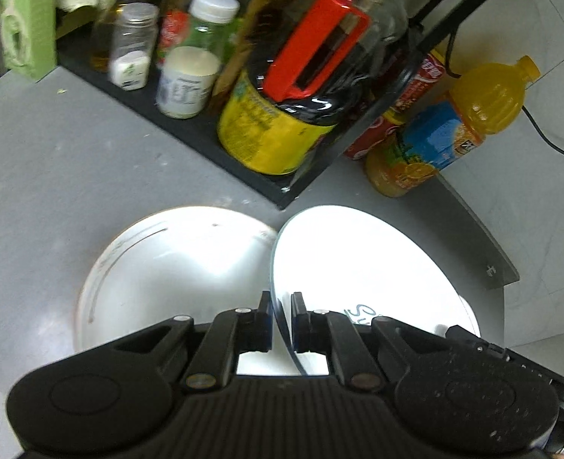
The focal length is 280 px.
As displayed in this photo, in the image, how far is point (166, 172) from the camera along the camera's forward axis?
255 millimetres

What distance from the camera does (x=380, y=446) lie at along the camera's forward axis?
38 mm

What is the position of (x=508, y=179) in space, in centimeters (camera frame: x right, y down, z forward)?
(38.4, -8.6, 35.8)

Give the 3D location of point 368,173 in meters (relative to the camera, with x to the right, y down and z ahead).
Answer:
(0.125, -0.081, 0.387)

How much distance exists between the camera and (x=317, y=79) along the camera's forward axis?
0.194 m

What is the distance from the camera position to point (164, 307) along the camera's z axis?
205mm

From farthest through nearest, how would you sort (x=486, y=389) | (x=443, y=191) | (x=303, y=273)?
(x=443, y=191) → (x=303, y=273) → (x=486, y=389)

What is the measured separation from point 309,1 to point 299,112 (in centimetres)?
9.2

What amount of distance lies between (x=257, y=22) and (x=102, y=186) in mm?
205

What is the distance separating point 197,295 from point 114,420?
0.607ft

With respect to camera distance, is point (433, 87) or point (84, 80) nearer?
point (84, 80)

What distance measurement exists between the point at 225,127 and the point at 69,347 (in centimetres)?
23.9

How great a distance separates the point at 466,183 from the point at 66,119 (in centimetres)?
58.3

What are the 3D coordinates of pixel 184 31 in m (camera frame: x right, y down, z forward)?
(-0.091, -0.186, 0.204)

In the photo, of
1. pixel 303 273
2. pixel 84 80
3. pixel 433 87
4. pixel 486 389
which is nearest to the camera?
pixel 486 389

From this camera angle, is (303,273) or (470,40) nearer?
(303,273)

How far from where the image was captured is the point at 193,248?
224 millimetres

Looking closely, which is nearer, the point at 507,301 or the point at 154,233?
the point at 154,233

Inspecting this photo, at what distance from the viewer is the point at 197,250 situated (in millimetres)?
226

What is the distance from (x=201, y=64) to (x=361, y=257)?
22.5 centimetres

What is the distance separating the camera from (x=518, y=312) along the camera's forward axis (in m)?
0.600

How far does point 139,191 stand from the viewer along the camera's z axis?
9.30 inches

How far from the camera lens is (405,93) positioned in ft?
0.926
